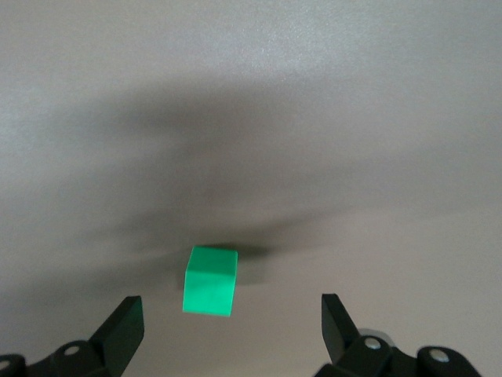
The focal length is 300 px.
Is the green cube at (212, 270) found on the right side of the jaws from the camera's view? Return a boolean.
False

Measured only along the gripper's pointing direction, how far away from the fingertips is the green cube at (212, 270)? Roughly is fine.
Approximately 6 centimeters

